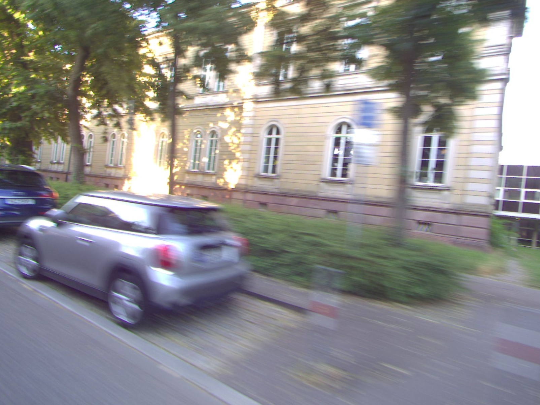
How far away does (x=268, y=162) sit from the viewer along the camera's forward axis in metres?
24.2

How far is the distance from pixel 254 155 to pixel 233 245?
63.7ft

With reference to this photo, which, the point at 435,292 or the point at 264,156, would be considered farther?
the point at 264,156

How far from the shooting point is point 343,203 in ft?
62.7

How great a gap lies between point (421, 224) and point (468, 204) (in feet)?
7.85

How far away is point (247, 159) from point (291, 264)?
18262mm

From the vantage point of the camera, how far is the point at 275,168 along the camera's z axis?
25.2 metres

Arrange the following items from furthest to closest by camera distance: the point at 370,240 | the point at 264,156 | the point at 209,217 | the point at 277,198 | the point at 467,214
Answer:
the point at 264,156
the point at 277,198
the point at 467,214
the point at 370,240
the point at 209,217

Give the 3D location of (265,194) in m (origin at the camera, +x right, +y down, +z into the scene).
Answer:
(-0.26, -0.48, 22.39)

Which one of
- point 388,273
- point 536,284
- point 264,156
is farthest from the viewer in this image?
point 264,156

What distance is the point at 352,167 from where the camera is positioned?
62.5ft

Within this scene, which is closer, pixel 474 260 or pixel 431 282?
pixel 431 282

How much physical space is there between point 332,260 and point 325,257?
34cm

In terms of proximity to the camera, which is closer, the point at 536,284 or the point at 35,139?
the point at 536,284

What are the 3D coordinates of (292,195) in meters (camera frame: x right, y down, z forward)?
(1.45, -0.44, 21.04)

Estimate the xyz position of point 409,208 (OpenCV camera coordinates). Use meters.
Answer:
(2.58, 0.10, 6.03)

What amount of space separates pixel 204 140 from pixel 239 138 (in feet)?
11.9

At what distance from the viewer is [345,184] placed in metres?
19.2

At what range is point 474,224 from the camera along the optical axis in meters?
15.1

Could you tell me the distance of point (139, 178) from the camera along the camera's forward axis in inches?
1249

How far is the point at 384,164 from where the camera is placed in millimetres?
17988

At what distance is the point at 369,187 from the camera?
18395 millimetres

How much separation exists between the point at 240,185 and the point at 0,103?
13158 millimetres
